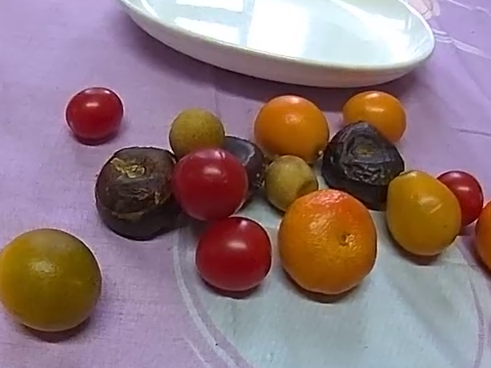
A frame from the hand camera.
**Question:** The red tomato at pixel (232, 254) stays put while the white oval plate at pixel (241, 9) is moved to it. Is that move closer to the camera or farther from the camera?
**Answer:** closer

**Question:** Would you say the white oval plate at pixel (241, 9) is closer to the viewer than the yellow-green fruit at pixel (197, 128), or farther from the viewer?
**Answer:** farther

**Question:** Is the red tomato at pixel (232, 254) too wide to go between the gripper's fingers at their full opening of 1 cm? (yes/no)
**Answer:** yes

